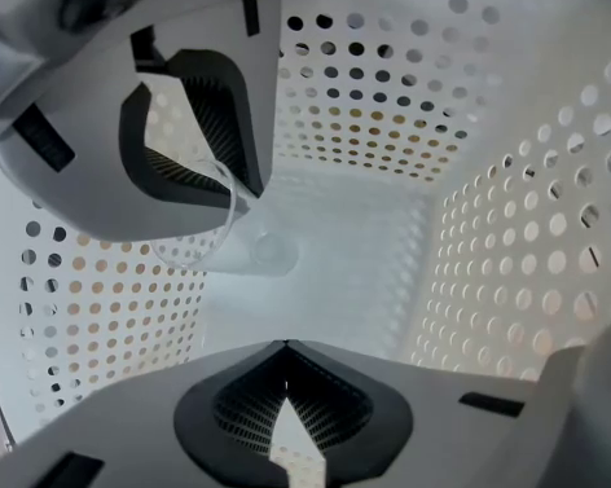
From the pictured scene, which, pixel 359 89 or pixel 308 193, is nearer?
pixel 359 89

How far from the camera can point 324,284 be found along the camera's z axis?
7.92 inches

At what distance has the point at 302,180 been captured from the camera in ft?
0.73

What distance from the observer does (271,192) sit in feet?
0.74

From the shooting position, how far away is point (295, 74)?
0.11 meters

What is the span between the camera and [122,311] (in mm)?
114

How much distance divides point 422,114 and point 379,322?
0.18 metres

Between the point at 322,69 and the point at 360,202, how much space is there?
5.25 inches

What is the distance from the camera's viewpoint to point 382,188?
20.5 cm

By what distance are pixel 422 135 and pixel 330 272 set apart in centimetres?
14.8

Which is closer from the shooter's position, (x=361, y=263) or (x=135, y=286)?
(x=135, y=286)

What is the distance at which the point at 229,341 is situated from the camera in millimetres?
207

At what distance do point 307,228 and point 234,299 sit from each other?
11.7 centimetres

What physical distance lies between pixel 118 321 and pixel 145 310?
28 millimetres

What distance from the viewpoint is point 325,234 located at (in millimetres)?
209

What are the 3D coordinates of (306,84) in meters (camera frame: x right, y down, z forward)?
(0.003, -0.114, 0.118)

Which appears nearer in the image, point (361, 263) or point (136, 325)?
point (136, 325)

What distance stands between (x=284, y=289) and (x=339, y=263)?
6.5cm

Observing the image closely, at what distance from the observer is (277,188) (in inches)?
8.86

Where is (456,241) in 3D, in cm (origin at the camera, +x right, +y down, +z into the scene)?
(12.5, -0.3, 14.4)

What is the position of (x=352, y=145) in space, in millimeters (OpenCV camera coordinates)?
(44, -90, 169)
